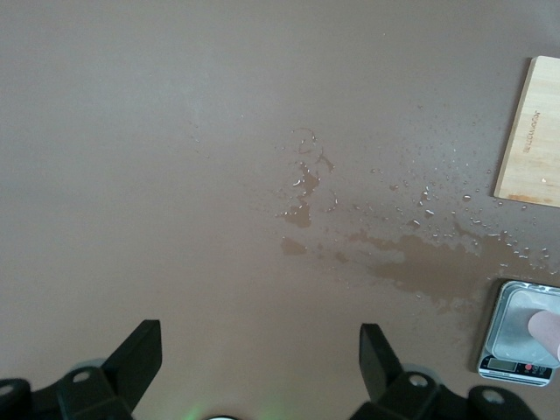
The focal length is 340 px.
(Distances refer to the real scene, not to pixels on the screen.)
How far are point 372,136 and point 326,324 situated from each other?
0.366 metres

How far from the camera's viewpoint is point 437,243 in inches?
24.74

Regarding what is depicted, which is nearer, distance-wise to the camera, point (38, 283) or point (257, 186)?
point (257, 186)

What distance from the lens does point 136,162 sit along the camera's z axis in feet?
1.993

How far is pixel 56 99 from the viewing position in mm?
588

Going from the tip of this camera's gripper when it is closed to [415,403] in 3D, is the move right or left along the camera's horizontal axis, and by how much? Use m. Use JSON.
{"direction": "right", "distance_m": 0.048}

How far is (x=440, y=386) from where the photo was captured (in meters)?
0.106

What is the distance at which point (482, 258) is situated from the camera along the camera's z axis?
24.90 inches

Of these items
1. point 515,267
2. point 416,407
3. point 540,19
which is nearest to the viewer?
point 416,407

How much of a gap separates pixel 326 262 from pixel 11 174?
0.601 m

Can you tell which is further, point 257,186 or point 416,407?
point 257,186

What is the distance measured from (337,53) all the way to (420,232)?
0.349m

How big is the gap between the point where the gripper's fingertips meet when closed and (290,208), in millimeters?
462

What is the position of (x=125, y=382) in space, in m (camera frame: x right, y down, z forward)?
(-0.055, 0.059, 0.117)

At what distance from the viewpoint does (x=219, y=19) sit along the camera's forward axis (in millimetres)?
561

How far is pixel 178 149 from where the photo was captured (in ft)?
1.976

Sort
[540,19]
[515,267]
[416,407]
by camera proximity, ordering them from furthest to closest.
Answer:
[515,267]
[540,19]
[416,407]

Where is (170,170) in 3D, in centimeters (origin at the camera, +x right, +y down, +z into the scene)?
(-20.3, -7.8, 61.0)

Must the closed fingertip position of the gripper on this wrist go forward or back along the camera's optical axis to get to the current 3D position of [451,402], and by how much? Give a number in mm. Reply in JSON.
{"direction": "back", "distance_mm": 62}

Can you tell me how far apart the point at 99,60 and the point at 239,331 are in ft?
1.809

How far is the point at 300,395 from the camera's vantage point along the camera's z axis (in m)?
0.693

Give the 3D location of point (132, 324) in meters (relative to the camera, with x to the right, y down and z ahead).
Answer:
(-0.297, 0.219, 0.667)

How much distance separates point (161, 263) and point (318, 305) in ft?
1.024

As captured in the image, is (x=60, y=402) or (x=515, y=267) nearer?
(x=60, y=402)

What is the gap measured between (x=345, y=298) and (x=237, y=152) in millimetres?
341

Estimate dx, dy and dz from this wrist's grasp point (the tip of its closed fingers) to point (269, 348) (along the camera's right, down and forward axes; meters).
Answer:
(-0.015, 0.207, 0.510)

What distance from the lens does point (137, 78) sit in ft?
1.902
